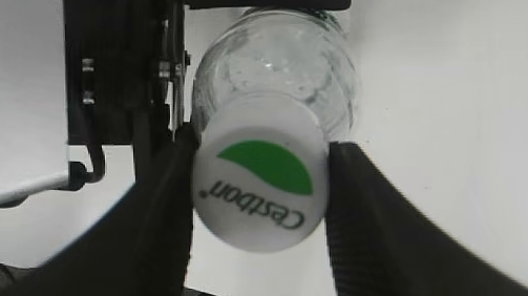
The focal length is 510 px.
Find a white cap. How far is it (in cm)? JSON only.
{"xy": [260, 162], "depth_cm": 11.5}
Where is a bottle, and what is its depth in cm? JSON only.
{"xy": [260, 104], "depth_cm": 12.1}
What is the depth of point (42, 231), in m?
0.401
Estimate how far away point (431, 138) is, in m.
0.300
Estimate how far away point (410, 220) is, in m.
0.084
